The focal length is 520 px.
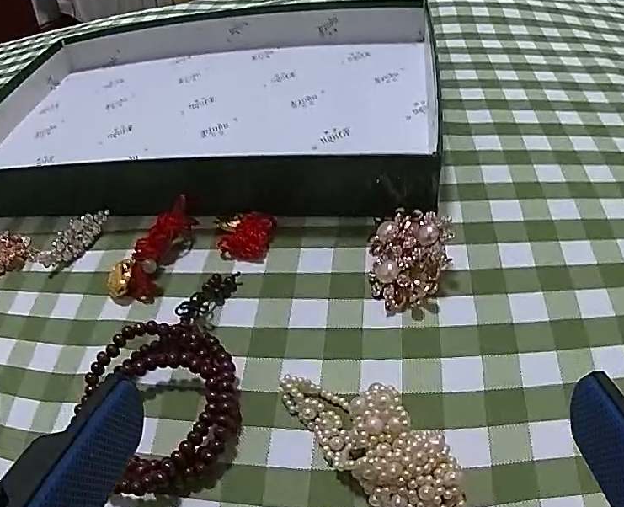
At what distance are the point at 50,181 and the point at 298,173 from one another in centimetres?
13.7

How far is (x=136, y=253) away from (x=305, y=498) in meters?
0.133

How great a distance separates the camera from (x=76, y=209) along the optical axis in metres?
0.267

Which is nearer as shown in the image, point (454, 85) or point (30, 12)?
point (454, 85)

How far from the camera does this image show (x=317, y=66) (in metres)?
0.357

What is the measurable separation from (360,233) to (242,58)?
224 mm

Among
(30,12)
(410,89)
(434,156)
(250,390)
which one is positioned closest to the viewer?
(250,390)

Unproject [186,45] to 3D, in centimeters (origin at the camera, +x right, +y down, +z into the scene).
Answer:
(-10.8, -17.2, 40.2)

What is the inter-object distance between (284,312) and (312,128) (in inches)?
5.23

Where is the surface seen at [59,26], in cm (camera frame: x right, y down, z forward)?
(-123.9, -106.5, 211.5)

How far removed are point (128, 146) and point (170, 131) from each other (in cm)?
2.9

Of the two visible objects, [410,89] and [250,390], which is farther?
[410,89]

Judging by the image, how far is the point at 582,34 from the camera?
0.373m

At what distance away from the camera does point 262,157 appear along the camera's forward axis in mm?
222

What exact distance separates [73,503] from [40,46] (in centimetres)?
59.1

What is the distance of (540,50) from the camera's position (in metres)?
0.356

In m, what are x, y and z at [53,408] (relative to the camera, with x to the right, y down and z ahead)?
(-0.105, 0.062, 0.185)

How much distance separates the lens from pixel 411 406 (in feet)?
0.560

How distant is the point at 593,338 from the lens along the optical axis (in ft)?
0.575

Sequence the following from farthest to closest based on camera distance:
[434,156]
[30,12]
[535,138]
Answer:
1. [30,12]
2. [535,138]
3. [434,156]

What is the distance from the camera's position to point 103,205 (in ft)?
0.854

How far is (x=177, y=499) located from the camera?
0.155 metres

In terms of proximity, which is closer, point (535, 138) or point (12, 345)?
point (12, 345)
